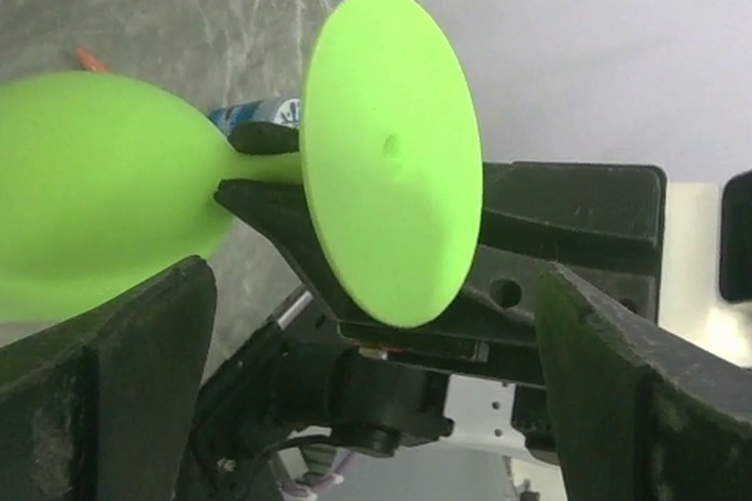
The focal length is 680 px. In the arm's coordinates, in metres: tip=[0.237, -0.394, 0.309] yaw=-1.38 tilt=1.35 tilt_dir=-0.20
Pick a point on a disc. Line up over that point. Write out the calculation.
Disc: at (390, 143)
Going straight down, the gripper lands at: (373, 266)
Error right in the image ≈ -0.006 m, after correcting for the viewing angle (in raw pixels, the point is right of the landing spot)
Error up in the image ≈ 0.026 m
Image right, in the arm's axes = (cos(yaw), sin(yaw)) = (cos(-1.38), sin(-1.38)) = (0.190, -0.982)
Image up, in the arm's axes = (-sin(yaw), cos(yaw)) = (0.982, 0.190)
Move = error right × image right + error up × image up = -0.006 × (0.190, -0.982) + 0.026 × (0.982, 0.190) = (0.024, 0.011) m
Target = tip + move = (0.237, -0.394) + (0.024, 0.011) = (0.261, -0.383) m
Distance to move = √(0.024² + 0.011²) = 0.026 m
Lined up already (within 0.02 m)? 0.026 ≥ 0.02, so no
